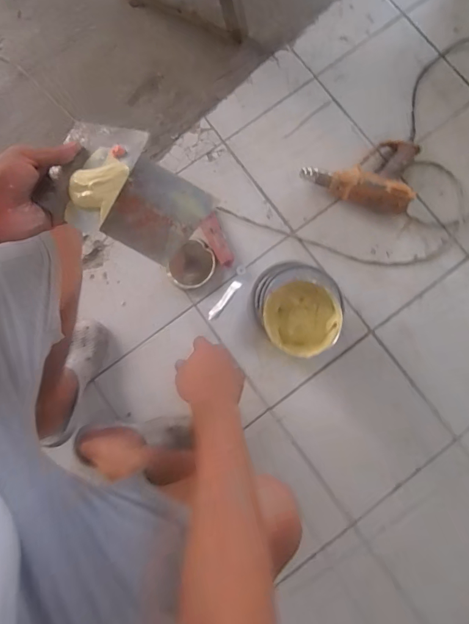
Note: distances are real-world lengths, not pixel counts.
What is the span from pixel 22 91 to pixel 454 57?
1.186m

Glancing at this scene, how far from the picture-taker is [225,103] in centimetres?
97.4

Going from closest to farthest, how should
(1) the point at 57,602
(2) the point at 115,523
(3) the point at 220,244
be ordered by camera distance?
(1) the point at 57,602 → (2) the point at 115,523 → (3) the point at 220,244

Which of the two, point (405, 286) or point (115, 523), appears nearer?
point (115, 523)

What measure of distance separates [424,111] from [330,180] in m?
0.338

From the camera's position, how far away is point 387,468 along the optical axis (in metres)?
1.007

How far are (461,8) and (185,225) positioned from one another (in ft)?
3.812

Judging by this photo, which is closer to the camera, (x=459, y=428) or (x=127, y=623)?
(x=127, y=623)

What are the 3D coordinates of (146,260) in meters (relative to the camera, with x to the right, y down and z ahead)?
(-0.225, -0.138, 0.983)

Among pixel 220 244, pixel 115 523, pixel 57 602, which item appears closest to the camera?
pixel 57 602

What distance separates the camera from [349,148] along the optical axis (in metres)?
0.956

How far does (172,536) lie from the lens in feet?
1.651

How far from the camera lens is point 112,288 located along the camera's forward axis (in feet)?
3.213

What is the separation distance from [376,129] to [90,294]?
846mm

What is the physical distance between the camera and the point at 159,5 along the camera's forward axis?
0.975 metres

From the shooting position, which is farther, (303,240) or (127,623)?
(303,240)

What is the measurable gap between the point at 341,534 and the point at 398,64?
3.870 ft

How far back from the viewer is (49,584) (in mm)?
451

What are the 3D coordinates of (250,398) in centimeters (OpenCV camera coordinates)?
(3.6, 19.7, 99.0)

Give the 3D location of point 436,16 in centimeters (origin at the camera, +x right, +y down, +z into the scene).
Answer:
(56.5, -82.9, 99.3)

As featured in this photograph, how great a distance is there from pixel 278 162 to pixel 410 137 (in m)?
0.349

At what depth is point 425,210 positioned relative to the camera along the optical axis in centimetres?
96.7

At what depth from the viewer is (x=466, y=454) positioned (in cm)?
97.8
